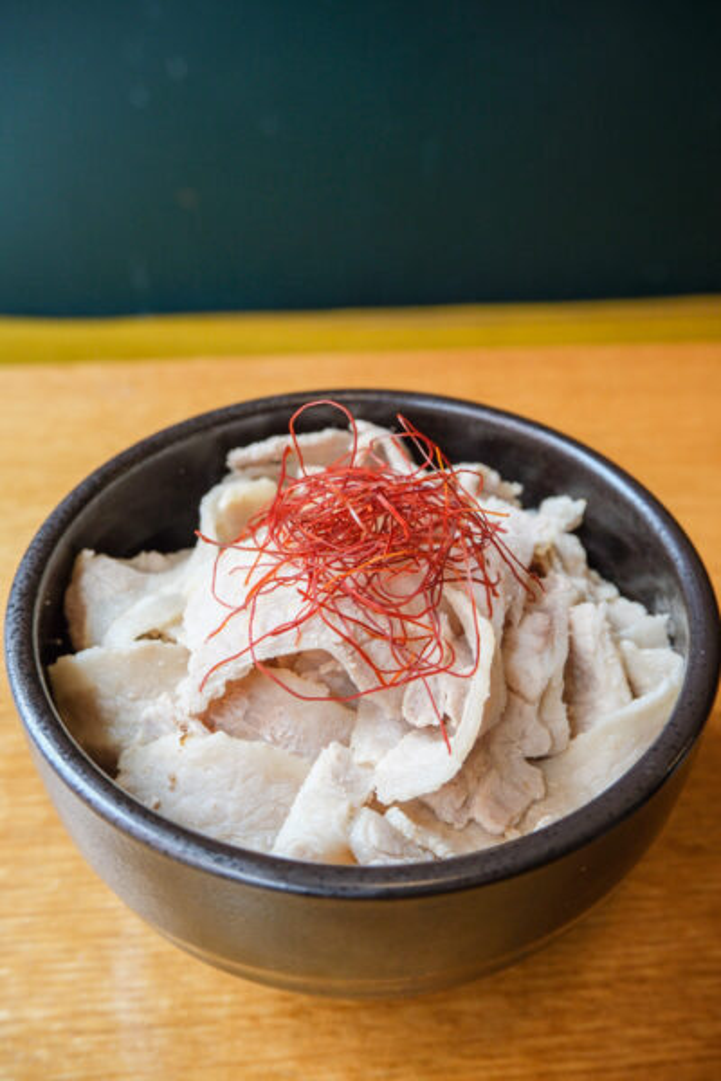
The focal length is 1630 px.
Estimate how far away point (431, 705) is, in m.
0.34
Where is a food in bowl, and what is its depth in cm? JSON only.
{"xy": [365, 658], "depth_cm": 33.8}
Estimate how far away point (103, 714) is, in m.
0.35
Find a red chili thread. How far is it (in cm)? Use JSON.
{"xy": [368, 555], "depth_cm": 35.8}
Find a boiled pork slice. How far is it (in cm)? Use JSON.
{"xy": [429, 743], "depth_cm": 33.4}
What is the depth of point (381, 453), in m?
0.39
